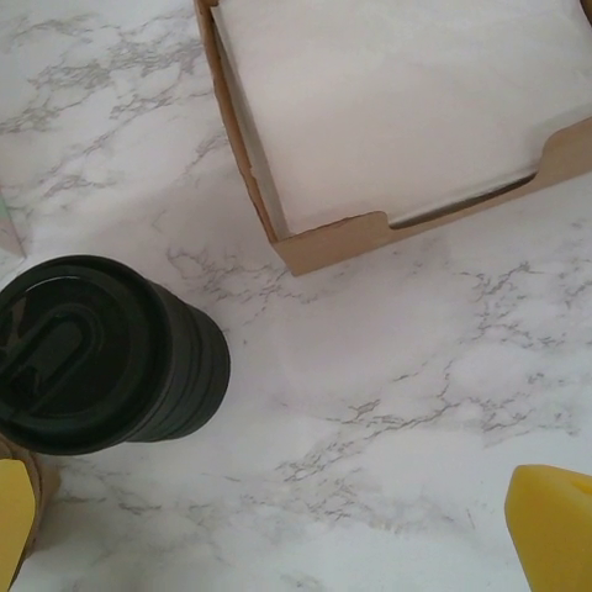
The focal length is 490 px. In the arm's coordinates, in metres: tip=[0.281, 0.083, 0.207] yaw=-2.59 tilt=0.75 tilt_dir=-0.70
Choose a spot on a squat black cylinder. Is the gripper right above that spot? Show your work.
Squat black cylinder: pixel (88, 352)
Where the gripper would land: (369, 455)
Gap right in the image: about -0.100 m
Gap up in the image: about 0.043 m
Image right, in the arm's axes = (cos(yaw), sin(yaw)) = (cos(-2.59), sin(-2.59)) = (-0.852, -0.524)
Image up, in the arm's axes = (-sin(yaw), cos(yaw)) = (0.524, -0.852)
Move = gap right * image right + gap up * image up = -0.100 * (-0.852, -0.524) + 0.043 * (0.524, -0.852) = (0.108, 0.016) m
Target = tip + move = (0.281, 0.083) + (0.108, 0.016) = (0.389, 0.099) m
Length of the move = sqrt(0.108^2 + 0.016^2) = 0.109 m
Lined up (within 0.02 m)? 0.109 >= 0.02, so no
